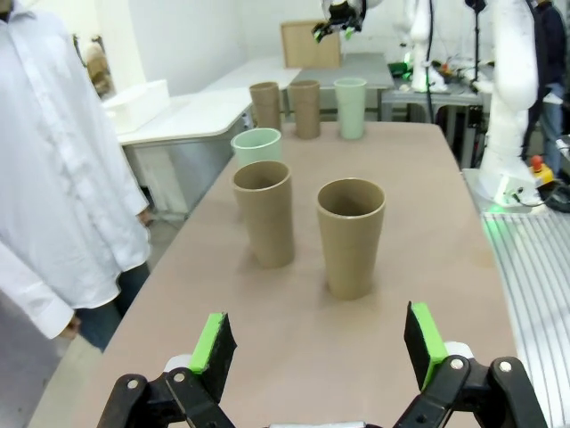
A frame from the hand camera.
Operator: In a coordinate system for this image where y increases upward, would the brown cup at pixel (305,93) get a higher y value than the tan cup at pixel (351,202)?
Robot: yes
Operator: If a cord tied at the lens exactly reached the tan cup at pixel (351,202), would it be too short for the brown cup at pixel (305,93)?
Robot: yes
Operator: Would the pale green cup at pixel (351,89) need a longer hook than the tan cup at pixel (351,202) to pull it in to the camera?
Robot: yes
